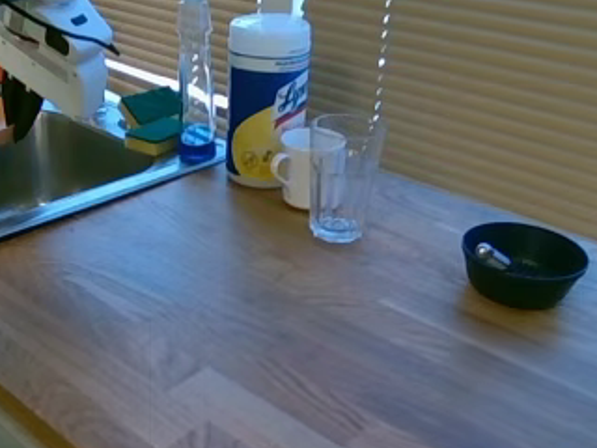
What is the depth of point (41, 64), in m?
0.814
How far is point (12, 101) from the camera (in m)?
0.884
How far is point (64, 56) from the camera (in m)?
0.770
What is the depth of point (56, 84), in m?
0.818
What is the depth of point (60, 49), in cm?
76.6
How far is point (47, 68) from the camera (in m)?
0.813
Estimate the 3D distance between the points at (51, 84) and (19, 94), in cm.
6.7
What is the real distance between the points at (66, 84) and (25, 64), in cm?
6.0
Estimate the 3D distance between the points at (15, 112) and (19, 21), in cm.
14.6
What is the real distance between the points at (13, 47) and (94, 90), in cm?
10.7
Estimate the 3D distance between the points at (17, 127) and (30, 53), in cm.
11.3
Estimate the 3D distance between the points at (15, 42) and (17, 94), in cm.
6.8
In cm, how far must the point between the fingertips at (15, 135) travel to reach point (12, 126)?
2.2
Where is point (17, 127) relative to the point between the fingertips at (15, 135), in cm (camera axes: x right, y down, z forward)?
0.9, -0.4, -2.5
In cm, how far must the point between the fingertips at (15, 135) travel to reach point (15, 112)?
4.4
